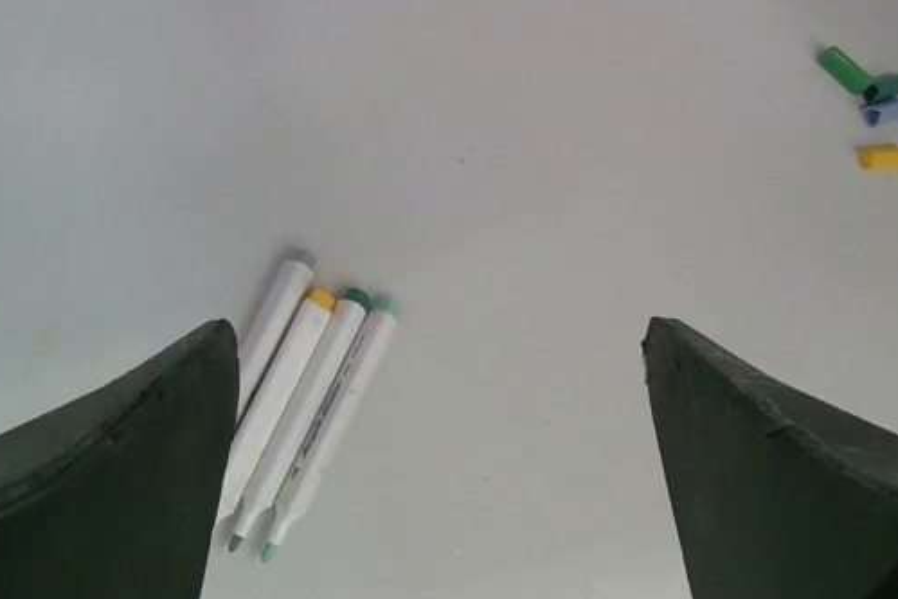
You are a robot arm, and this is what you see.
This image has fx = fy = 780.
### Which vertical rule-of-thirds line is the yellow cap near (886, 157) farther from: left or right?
left

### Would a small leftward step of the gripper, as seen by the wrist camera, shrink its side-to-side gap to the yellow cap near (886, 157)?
no

